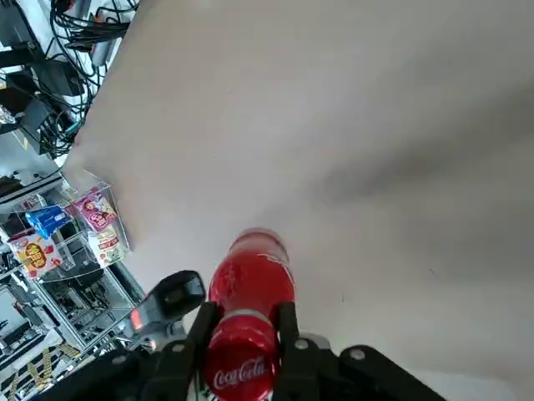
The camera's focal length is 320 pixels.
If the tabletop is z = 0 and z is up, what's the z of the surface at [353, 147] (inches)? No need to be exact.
Its height is 0 inches.
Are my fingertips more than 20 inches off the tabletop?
no
